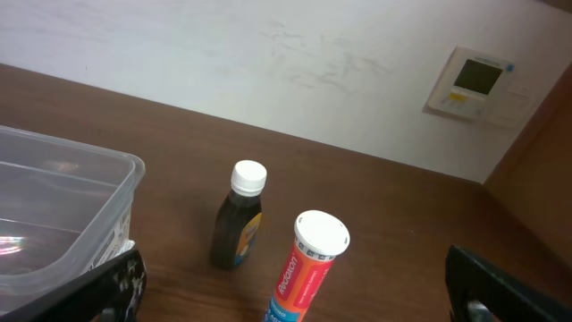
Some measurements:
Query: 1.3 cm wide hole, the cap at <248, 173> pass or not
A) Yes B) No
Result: B
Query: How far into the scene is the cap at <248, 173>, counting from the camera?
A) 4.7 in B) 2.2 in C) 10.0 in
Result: C
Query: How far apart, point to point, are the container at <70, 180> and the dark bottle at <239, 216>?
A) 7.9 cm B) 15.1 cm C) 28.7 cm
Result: B
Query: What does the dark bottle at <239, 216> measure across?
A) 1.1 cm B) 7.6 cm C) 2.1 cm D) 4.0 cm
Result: D
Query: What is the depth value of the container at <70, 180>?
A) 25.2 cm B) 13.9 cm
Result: A
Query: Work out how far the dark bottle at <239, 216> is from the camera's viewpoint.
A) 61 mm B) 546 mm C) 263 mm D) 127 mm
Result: C
